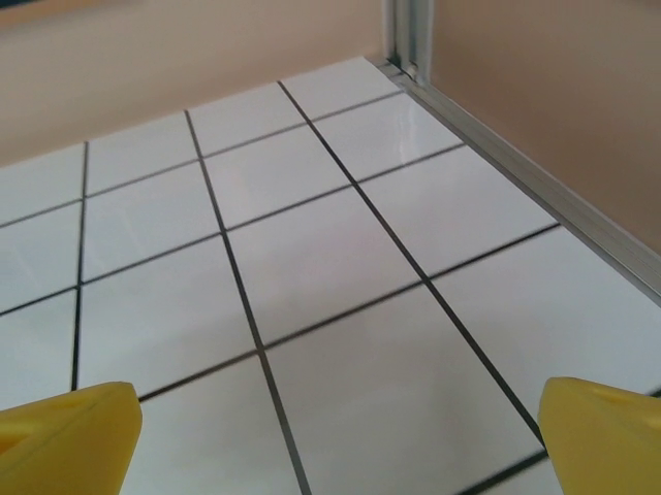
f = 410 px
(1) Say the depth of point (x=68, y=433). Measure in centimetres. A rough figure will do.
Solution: 7
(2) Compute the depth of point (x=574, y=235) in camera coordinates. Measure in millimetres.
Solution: 241
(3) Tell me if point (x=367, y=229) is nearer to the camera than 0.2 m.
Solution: No.
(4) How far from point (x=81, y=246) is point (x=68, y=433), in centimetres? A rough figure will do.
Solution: 26
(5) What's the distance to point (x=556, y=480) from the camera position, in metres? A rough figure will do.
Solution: 0.16
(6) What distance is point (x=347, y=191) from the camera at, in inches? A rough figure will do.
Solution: 12
